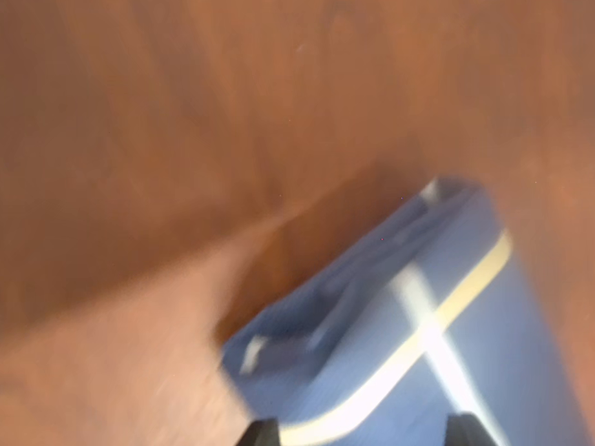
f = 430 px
> For this image, is the camera closer to the spot at pixel [531, 69] or not, when compared with the spot at pixel [473, 387]?
no
> In three-dimensional space, how far apart are the spot at pixel [473, 387] and the spot at pixel [531, 69]? Use centimeters. Round it. Just the number.
13
> Which has more distance from the camera: the spot at pixel [528, 37] or the spot at pixel [195, 190]?
spot at pixel [528, 37]
